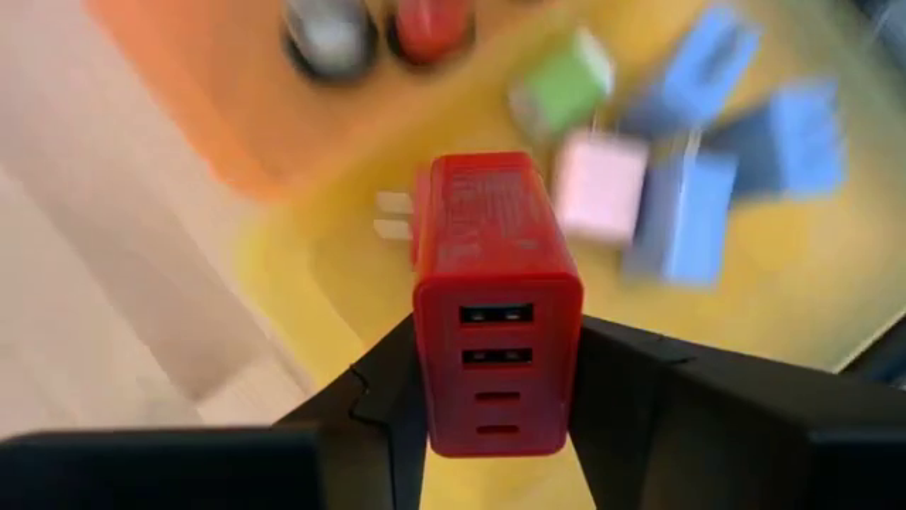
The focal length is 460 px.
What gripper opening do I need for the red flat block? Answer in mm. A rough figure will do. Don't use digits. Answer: twenty-seven millimetres
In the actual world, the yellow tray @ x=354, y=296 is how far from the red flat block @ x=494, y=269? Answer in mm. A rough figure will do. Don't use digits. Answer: one hundred sixty-eight millimetres
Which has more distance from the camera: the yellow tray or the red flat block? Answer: the yellow tray
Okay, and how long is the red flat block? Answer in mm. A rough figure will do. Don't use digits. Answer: seventy millimetres
